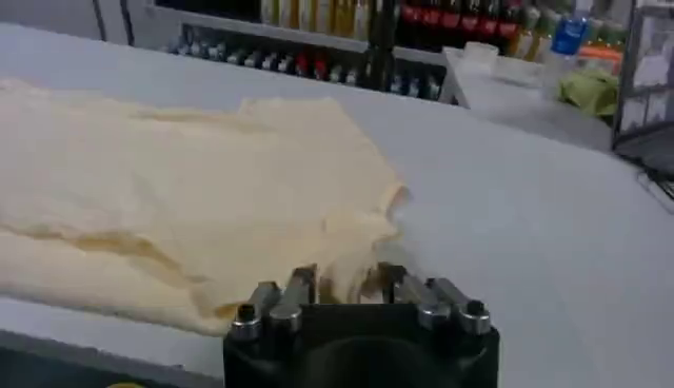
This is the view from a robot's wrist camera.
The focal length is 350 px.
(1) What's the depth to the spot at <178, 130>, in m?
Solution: Depth: 0.459 meters.
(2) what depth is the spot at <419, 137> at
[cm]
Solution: Around 55.4 centimeters.
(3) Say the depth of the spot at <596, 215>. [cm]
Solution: Somewhere near 44.0 centimeters.
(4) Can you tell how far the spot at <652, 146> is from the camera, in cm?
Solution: 62.3 centimeters, roughly.
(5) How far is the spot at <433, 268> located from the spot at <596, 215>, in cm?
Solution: ~26.9 centimeters
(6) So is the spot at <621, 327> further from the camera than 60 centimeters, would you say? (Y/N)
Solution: N
